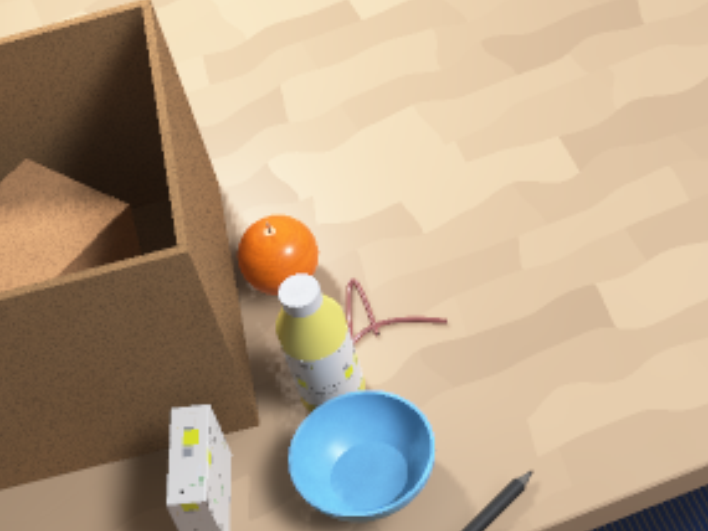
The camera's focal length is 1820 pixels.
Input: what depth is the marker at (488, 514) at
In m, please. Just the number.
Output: 1.31
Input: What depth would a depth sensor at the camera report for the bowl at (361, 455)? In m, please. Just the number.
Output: 1.37
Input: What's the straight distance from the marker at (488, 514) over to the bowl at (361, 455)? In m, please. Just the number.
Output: 0.11
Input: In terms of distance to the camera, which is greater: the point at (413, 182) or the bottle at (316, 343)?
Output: point at (413, 182)
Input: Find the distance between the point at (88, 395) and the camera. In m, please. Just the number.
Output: 1.34
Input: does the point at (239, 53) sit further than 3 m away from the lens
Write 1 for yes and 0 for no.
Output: 0
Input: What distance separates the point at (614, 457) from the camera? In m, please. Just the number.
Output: 1.33
